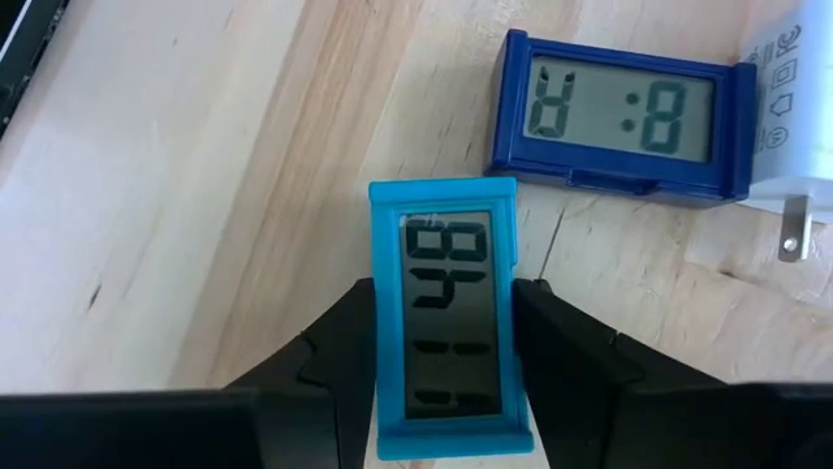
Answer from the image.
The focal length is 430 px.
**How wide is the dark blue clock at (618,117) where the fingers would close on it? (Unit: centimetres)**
around 3.5 cm

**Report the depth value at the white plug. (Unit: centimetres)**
around 9.3 cm

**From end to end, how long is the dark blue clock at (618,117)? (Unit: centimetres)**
around 6.3 cm

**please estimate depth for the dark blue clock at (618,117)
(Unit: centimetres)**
around 10.6 cm

